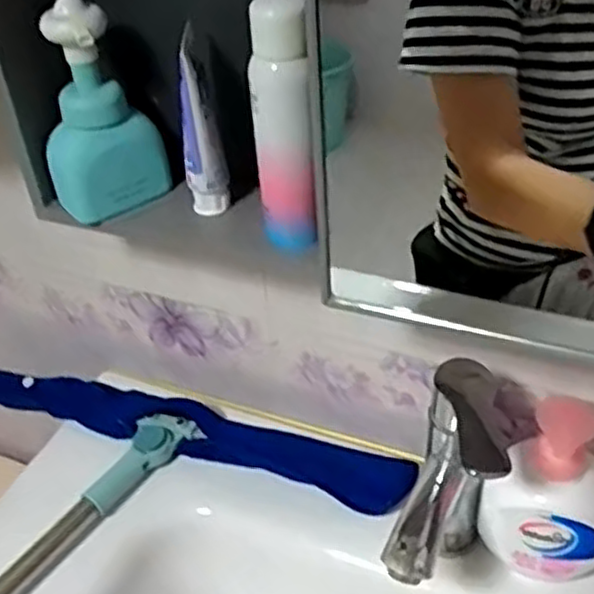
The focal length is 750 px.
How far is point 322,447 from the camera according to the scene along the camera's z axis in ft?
2.35

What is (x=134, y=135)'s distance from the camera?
21.34 inches

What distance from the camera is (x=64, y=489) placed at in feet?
2.24

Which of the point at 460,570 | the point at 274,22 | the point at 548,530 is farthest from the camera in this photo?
the point at 460,570

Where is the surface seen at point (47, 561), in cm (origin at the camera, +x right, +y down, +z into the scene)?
(-21.4, 22.7, 64.7)

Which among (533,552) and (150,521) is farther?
(150,521)

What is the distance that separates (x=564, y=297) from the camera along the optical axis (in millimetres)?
933

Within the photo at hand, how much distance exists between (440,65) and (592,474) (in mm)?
448

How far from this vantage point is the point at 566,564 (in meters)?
0.59

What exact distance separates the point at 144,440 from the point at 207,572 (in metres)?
0.14

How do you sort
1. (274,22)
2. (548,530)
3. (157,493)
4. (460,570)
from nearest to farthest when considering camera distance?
1. (274,22)
2. (548,530)
3. (460,570)
4. (157,493)

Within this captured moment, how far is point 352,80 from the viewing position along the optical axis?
2538 mm

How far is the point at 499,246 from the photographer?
95.1 centimetres

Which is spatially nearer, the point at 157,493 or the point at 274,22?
the point at 274,22

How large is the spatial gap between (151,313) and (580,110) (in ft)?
1.63

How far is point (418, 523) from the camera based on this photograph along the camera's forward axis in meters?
0.54

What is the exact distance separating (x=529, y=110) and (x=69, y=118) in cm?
48.7

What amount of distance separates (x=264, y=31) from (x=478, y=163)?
1.184ft

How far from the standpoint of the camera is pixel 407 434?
2.294 feet

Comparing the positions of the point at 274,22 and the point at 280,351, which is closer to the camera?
the point at 274,22

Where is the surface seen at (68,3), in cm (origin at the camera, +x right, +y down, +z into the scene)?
(-15.0, -19.2, 48.8)

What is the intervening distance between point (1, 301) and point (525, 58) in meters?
0.61

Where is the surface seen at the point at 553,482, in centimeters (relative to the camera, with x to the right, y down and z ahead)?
(18.4, 13.3, 54.7)
